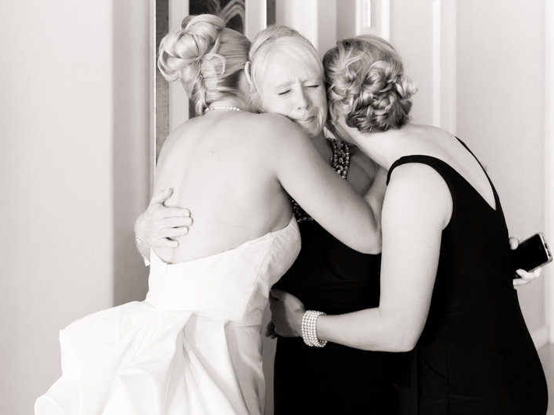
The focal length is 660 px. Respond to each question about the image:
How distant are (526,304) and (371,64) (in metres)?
3.46

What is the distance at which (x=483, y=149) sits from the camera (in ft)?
13.8

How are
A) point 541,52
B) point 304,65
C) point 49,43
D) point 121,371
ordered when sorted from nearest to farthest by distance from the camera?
point 121,371 → point 304,65 → point 49,43 → point 541,52

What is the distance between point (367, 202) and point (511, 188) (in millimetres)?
2996

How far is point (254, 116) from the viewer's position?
64.8 inches

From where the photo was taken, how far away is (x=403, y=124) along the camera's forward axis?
5.52ft

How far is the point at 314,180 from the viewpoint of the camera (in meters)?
1.59

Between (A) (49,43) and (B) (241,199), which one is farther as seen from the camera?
(A) (49,43)

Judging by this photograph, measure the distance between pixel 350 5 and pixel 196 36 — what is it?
4.95ft

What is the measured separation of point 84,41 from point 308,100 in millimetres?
802

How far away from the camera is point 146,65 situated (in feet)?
7.25

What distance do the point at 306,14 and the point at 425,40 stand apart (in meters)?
0.97

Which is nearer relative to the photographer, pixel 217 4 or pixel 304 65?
pixel 304 65

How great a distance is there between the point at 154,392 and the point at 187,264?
34 centimetres

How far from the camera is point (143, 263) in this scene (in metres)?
2.25

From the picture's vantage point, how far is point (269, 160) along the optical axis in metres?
1.58

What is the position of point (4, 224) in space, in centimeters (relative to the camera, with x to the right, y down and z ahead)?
(-90, 6, 220)

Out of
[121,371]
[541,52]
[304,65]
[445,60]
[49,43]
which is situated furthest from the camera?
[541,52]

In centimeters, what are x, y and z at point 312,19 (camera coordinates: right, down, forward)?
(15, -78, 273)

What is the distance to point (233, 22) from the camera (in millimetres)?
2447

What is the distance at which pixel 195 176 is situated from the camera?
166 centimetres

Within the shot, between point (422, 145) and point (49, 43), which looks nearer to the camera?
point (422, 145)

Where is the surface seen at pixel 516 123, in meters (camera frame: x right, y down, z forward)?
(1.65, -0.58, 4.52)
